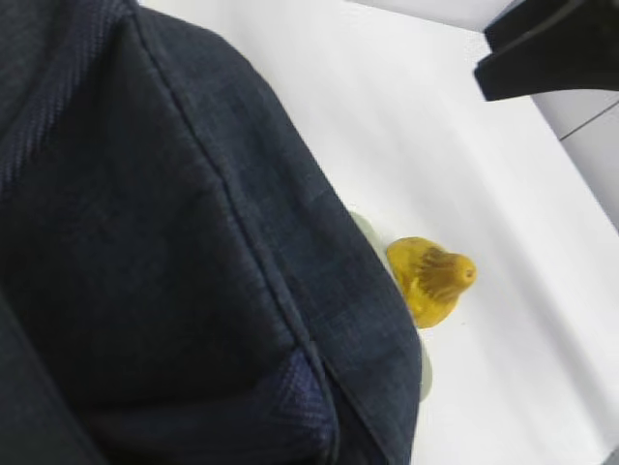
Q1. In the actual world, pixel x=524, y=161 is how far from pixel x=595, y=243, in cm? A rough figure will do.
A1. 15 centimeters.

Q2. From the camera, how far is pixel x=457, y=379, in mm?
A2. 407 millimeters.

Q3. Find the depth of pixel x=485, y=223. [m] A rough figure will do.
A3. 0.55 meters.

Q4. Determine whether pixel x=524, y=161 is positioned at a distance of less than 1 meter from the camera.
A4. Yes.

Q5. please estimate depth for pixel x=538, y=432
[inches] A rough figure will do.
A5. 17 inches.

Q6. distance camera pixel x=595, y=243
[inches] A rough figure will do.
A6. 27 inches.

